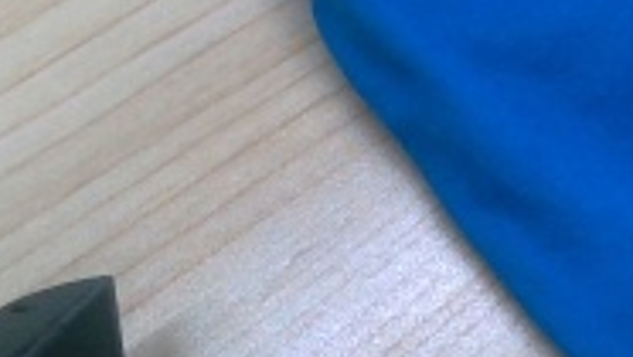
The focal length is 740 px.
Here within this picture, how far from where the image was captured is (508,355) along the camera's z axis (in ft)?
0.316

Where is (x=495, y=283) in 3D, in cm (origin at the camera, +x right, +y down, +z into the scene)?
(2.5, 1.5, 10.1)

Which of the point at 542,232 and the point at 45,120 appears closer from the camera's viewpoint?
the point at 542,232

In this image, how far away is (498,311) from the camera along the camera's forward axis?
0.099 metres

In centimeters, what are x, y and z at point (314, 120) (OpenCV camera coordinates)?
(0.0, -0.9, 11.6)

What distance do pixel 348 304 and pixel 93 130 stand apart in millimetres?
49

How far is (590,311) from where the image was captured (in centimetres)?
9.5

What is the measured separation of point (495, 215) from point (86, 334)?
0.184ft

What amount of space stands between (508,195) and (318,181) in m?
0.028

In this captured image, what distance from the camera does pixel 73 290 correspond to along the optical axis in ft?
0.268

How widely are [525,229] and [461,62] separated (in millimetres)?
28

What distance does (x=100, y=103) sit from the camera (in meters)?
0.121

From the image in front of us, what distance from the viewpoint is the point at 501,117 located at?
4.20 inches

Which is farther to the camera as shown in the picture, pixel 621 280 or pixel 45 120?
pixel 45 120

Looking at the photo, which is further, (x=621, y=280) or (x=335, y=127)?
(x=335, y=127)

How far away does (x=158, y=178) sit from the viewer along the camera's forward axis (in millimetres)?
114

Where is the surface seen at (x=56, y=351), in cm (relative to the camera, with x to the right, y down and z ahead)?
(-2.5, 1.7, 7.3)

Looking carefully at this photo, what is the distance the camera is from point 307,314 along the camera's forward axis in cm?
10.2

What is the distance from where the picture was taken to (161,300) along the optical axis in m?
0.105

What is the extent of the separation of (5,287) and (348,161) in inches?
2.06
